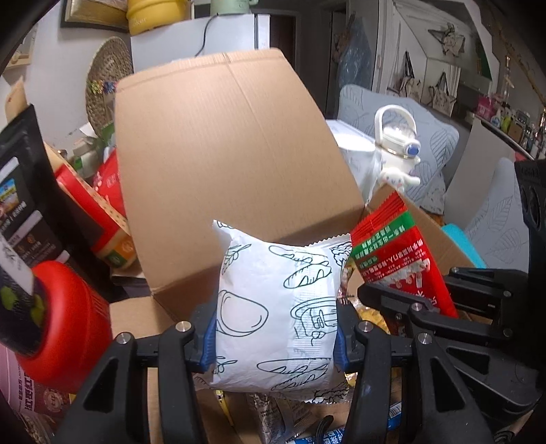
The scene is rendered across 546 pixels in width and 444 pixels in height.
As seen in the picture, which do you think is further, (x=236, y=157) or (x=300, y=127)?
(x=300, y=127)

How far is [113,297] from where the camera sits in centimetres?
18.6

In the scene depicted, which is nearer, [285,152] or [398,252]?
[398,252]

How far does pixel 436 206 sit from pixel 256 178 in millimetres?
1635

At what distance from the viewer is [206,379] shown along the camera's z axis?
2.75 inches

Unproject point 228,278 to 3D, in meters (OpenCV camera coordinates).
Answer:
(-0.018, 0.020, 0.085)

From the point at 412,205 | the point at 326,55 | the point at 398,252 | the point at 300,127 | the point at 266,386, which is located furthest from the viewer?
the point at 326,55

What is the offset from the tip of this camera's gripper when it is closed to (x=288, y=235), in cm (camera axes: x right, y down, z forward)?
(1.5, -3.1, 5.4)

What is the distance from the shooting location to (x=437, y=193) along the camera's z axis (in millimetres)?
1252

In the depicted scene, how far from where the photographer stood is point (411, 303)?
0.326 feet

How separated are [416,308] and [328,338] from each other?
5.9cm

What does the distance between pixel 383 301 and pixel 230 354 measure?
9.6 centimetres

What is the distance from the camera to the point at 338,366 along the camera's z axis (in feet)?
0.220

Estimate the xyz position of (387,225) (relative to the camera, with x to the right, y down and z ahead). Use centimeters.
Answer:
(6.9, -0.4, 11.3)

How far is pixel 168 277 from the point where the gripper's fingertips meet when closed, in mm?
84

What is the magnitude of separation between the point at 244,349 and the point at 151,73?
286 millimetres

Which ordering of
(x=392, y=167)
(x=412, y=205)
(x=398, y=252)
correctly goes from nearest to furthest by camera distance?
(x=398, y=252) < (x=412, y=205) < (x=392, y=167)

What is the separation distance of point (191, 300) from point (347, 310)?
0.464ft

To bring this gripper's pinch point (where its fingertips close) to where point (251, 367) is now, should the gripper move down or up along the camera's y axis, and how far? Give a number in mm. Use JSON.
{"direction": "down", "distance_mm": 18}

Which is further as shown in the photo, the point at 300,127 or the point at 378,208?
the point at 300,127

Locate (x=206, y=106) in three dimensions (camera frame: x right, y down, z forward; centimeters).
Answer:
(-6.7, -12.7, 17.8)

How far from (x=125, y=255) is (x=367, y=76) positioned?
200.4 cm

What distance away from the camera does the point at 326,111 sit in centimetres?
252.4

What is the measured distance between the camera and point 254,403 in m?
0.126

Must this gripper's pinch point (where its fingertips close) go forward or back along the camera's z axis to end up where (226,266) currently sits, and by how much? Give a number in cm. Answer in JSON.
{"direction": "back", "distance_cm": 4.2}

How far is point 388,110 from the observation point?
11.42 inches

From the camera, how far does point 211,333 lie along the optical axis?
0.248 feet
